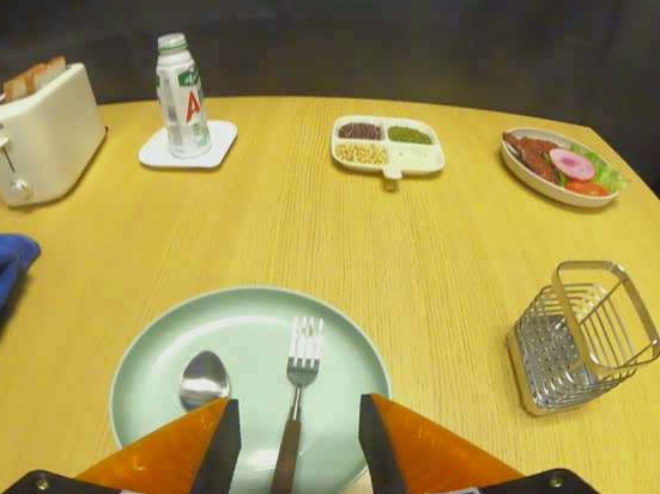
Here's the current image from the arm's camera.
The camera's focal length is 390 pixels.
> Need to know the nearer one: the spot at [565, 127] or the spot at [579, 8].
That's the spot at [579, 8].
> Which has more distance from the camera: the spot at [226, 359] or the spot at [111, 215]?
Looks like the spot at [111, 215].
> Work out how far the spot at [346, 406] is from the camera's viewpoint. [m]
Around 0.259 metres.
> Tell me how far into the scene the spot at [335, 180] sits, measured from the camera. [m]
It's 0.481 metres away.
> What's the camera depth reading for the spot at [322, 41] in m?
Somewhere near 0.581 metres.
